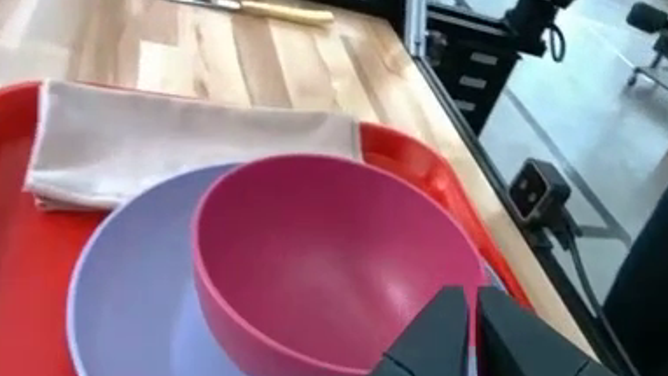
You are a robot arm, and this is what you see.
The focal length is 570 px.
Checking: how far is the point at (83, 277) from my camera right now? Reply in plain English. The distance between the lens and the point at (83, 277) is 30.2 cm.
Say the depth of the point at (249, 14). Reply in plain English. Relative to the camera, the point at (249, 14) sits at a depth of 70.5 cm.
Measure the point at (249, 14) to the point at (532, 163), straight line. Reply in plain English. In the real scene, the point at (249, 14) and the point at (532, 163) are separated by 39.7 cm, point to point.
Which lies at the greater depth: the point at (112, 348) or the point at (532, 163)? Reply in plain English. In terms of distance to the camera, between the point at (112, 348) and the point at (532, 163) the larger belongs to the point at (532, 163).
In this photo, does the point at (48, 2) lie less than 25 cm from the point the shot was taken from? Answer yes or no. No.
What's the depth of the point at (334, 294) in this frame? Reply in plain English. The camera sees the point at (334, 294) at a depth of 34.8 cm.
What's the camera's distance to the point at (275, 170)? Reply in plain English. The range from the camera to the point at (275, 170) is 33.3 cm.
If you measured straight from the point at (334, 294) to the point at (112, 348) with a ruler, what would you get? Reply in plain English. Straight-line distance, the point at (334, 294) to the point at (112, 348): 12.3 cm.
